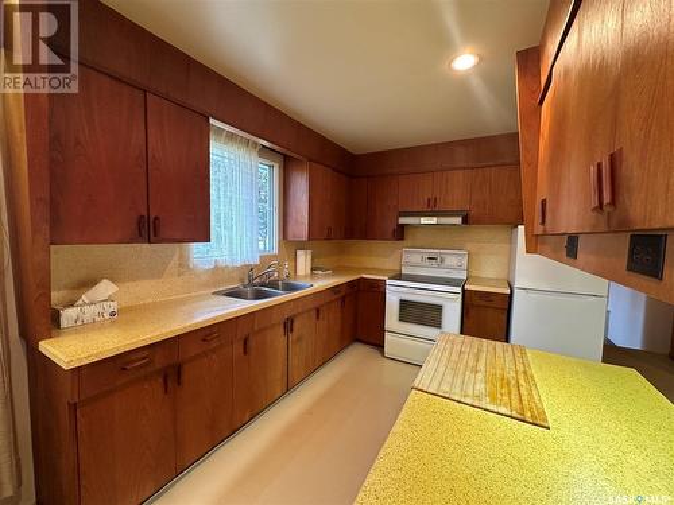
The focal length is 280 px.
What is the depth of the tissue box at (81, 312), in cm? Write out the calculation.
Edge pixels: (52, 319), (117, 307)
Physical size ≈ 33.8 cm
Apparent size = sqrt((117 - 52)^2 + (319 - 307)^2) = 66 px
Depth = focal length * physical size / apparent size = 280 * 33.8 / 66 = 143.4 cm
